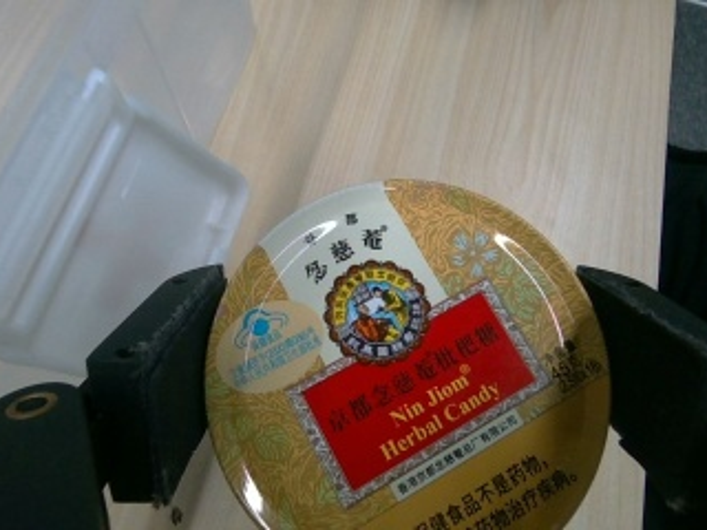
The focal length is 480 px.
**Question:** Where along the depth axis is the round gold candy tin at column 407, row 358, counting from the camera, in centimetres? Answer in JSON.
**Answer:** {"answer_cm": 7.8}

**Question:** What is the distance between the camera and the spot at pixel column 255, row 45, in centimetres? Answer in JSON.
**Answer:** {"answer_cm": 23.3}

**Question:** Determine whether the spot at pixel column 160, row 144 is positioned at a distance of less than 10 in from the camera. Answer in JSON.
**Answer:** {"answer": true}

